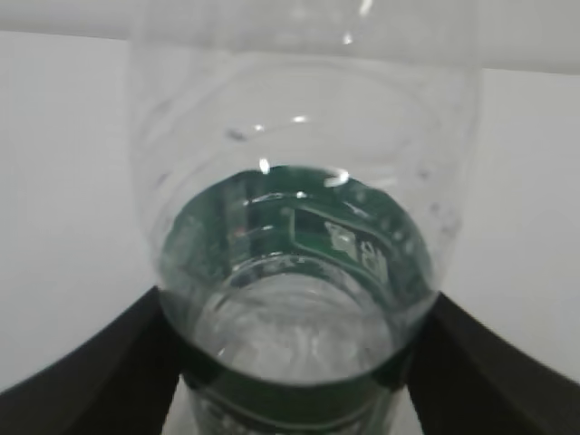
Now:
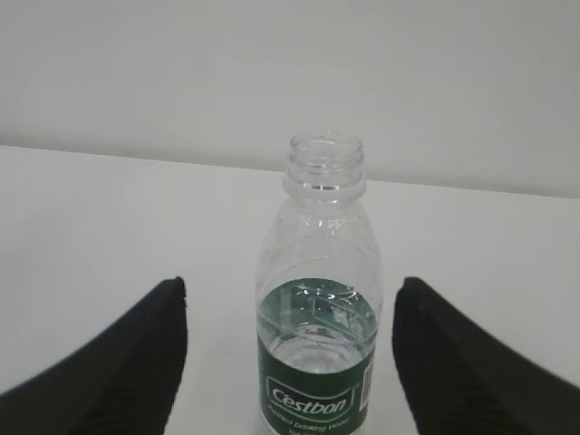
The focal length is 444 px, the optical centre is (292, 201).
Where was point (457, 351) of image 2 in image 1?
on the gripper
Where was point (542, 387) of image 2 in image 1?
on the gripper
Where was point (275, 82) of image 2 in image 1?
out of view
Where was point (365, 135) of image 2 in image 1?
out of view
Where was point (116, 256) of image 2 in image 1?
[7, 157]
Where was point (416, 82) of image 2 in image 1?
out of view
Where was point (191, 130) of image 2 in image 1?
out of view
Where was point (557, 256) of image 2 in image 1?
out of view
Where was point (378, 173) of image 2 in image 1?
[391, 51]
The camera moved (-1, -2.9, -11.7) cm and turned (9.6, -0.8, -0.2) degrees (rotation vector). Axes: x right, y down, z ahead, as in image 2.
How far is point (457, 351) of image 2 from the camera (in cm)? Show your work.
In image 1: it moves with the camera, so can't triangulate
Depth ≈ 8.2 cm
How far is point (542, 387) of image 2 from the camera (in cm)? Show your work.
In image 1: it moves with the camera, so can't triangulate
Depth ≈ 7.0 cm
